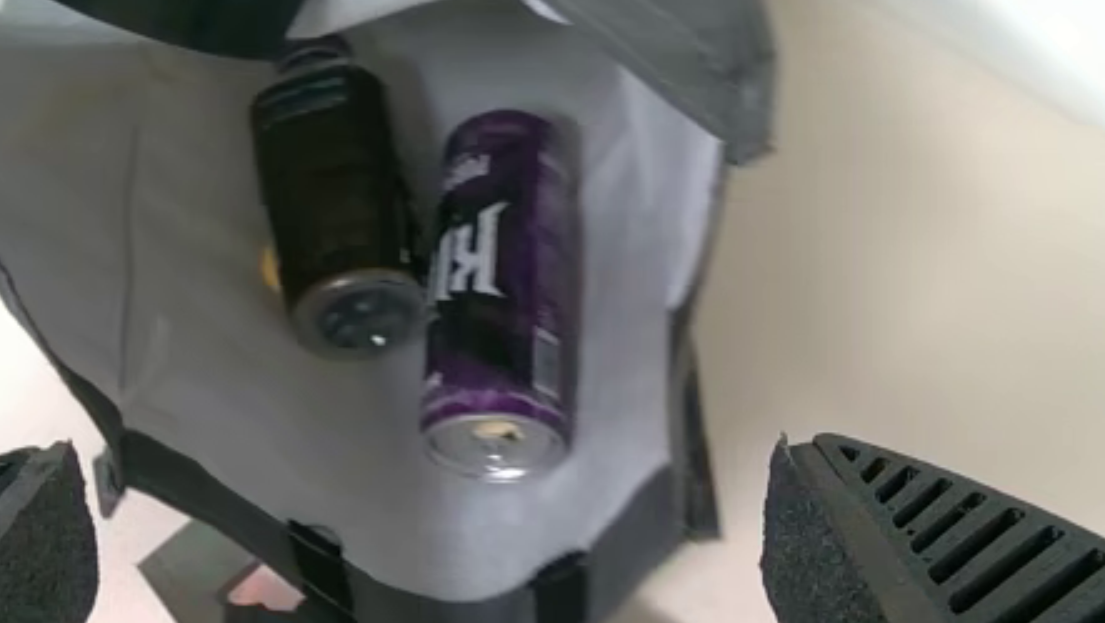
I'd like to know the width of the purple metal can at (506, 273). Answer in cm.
about 6.0 centimeters
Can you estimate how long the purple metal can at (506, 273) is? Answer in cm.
about 15.6 centimeters
